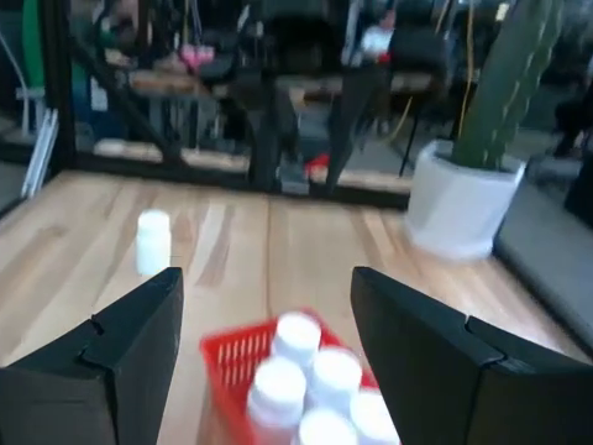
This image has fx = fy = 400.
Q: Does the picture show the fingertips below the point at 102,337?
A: No.
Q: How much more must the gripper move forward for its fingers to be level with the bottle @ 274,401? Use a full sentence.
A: Only counting the approach direction, the bottle @ 274,401 is forward of the fingertip plane by 0.108 m.
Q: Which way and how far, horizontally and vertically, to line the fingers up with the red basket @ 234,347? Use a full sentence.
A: To center the red basket on the tool axis, the gripper moves 0.015 m to the left and 0.163 m down.
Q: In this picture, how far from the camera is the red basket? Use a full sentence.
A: Looking through the camera, the red basket is about 0.338 m away.
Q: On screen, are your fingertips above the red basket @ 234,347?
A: Yes.
